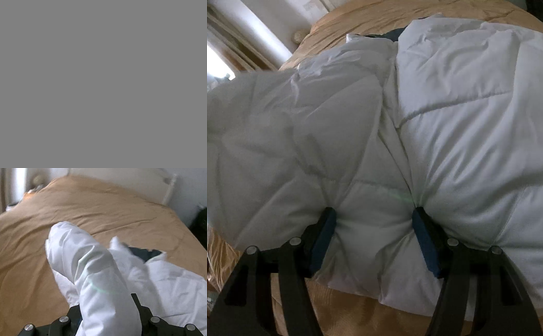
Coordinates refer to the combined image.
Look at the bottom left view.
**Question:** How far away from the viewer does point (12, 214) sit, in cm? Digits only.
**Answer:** 45.4

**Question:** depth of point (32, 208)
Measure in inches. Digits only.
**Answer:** 21.4

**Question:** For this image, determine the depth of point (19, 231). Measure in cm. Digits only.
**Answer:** 36.8

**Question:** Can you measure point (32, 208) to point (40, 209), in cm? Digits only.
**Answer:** 5.4

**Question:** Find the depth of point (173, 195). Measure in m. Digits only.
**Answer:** 1.357

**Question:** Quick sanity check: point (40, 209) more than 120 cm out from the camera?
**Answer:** No

